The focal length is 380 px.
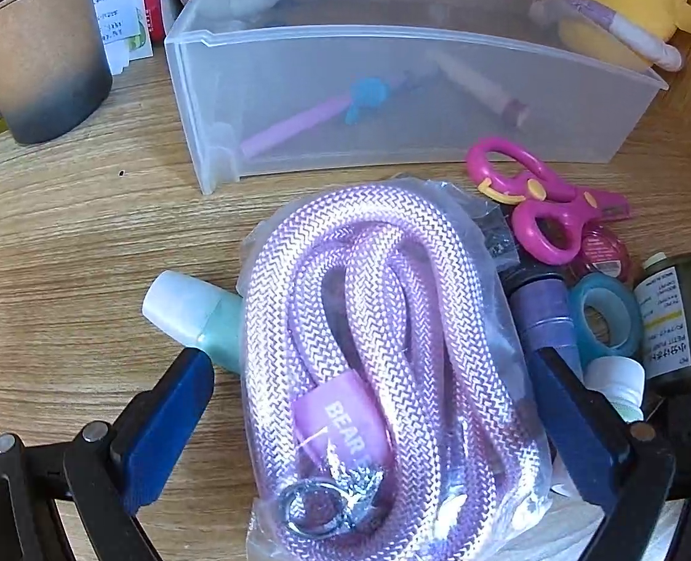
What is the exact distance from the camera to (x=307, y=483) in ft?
0.277

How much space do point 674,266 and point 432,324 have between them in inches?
4.29

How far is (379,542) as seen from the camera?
0.079m

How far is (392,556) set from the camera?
76 mm

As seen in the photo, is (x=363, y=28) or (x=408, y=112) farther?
(x=408, y=112)

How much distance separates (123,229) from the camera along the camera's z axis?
15.2cm

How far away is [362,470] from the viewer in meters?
0.087

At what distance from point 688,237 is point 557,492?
0.669 ft

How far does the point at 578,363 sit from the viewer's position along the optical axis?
0.111 metres

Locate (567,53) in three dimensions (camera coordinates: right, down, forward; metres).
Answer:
(0.099, -0.100, 0.125)

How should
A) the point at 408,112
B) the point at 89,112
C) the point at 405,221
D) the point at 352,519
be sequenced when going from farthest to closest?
the point at 89,112 > the point at 408,112 > the point at 405,221 > the point at 352,519

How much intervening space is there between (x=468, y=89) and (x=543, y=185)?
0.052m

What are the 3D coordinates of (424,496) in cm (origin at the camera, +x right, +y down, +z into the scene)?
(1.9, 5.5, 8.4)

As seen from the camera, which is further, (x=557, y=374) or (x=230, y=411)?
(x=230, y=411)

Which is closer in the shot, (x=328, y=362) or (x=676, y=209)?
(x=328, y=362)

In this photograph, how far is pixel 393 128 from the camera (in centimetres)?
15.8

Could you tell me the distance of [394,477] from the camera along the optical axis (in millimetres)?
88

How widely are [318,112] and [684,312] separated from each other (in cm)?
16.9

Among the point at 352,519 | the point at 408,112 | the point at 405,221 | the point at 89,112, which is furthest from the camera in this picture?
the point at 89,112

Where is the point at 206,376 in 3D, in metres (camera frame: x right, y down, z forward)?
(-0.042, 0.029, 0.106)

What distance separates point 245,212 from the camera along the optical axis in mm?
161

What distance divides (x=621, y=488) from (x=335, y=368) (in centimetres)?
7.3

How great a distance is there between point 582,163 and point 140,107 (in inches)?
11.29
